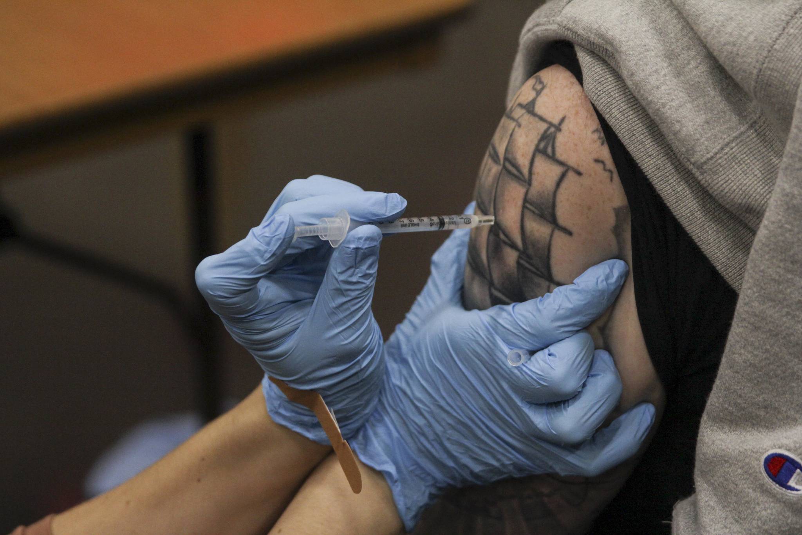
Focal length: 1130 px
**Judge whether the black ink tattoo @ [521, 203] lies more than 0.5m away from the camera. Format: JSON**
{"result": true}

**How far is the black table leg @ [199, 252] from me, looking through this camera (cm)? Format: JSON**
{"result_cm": 129.5}

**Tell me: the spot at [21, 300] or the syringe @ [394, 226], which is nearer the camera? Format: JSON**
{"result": "syringe @ [394, 226]"}

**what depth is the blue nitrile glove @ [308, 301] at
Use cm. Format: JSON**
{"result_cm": 70.1}

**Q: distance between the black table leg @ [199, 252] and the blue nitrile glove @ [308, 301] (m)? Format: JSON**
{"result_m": 0.620}

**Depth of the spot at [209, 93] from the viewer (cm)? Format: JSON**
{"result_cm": 119.2}

